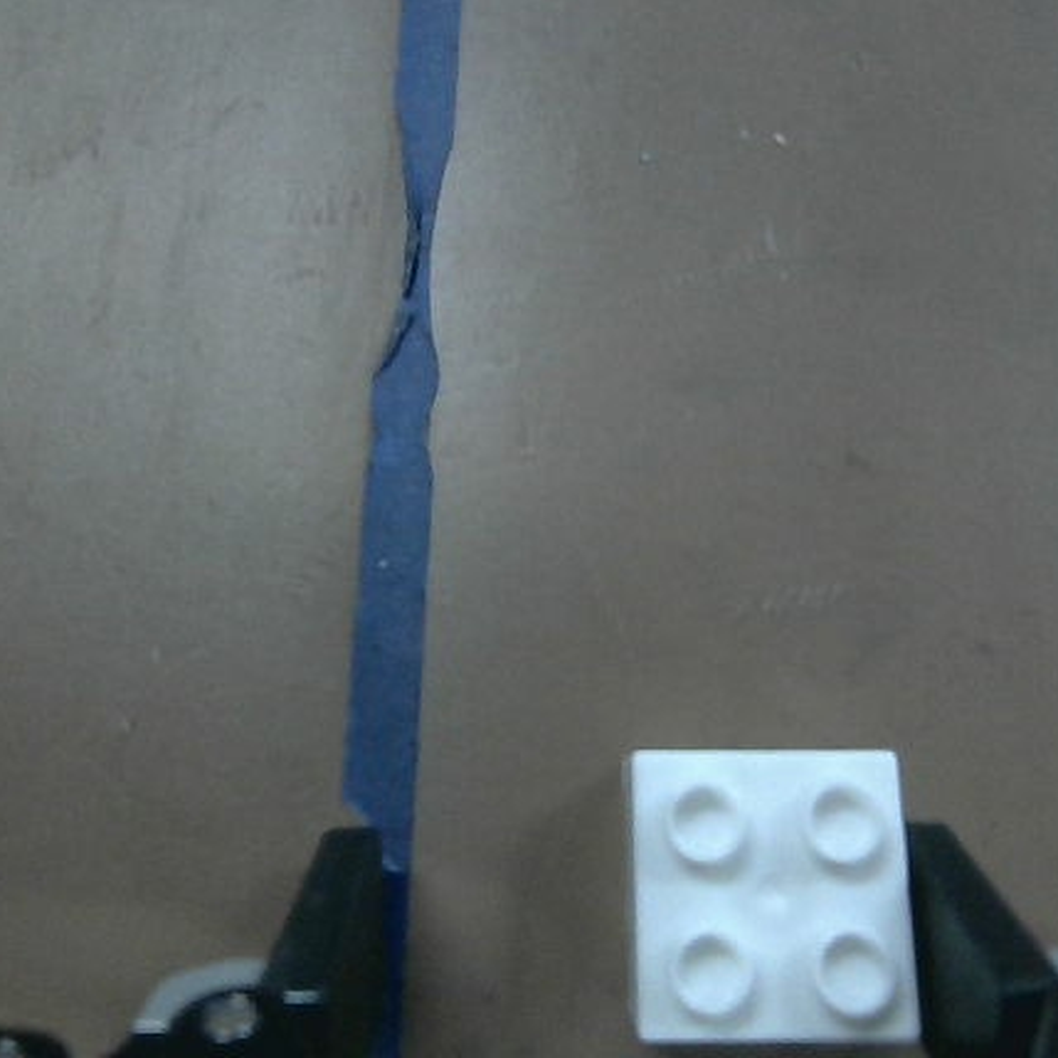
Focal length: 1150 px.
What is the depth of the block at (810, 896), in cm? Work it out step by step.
Physical size ≈ 3.2 cm
Endpoints: (632, 896), (908, 896)
Size in pixels = 908 - 632 = 276 px
Distance = focal length * physical size / size in pixels = 1150 * 3.2 / 276 = 13.3 cm
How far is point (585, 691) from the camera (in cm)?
15.8
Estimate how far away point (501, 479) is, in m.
0.17
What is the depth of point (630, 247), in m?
0.18
